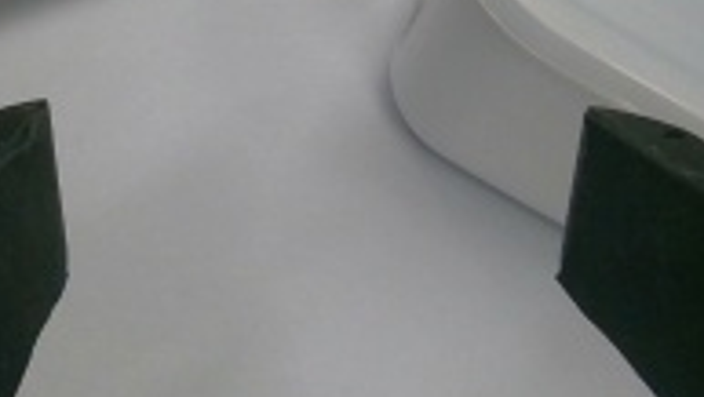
Question: Of the point at [111, 12] and the point at [600, 38], is the latter farther from the camera? Write 1 for yes and 0 for no.
Answer: 0

Question: Of the point at [589, 366] and the point at [538, 85], is the latter farther from the camera? Write 1 for yes and 0 for no.
Answer: 0

Question: Of the white lidded plastic container located at [694, 16] and the point at [264, 60], is the latter farther from the camera? Write 1 for yes and 0 for no.
Answer: 1

Question: Estimate how far from the lens the point at [249, 140] is. Answer in cm.
Answer: Around 20.6 centimeters

Question: how far away is the point at [322, 300] from the camera in this shot
Answer in cm.
Answer: Around 19.2 centimeters

Question: Next, the distance between the white lidded plastic container located at [694, 16] and the point at [538, 85]. Answer in cm.
Answer: Around 4.2 centimeters

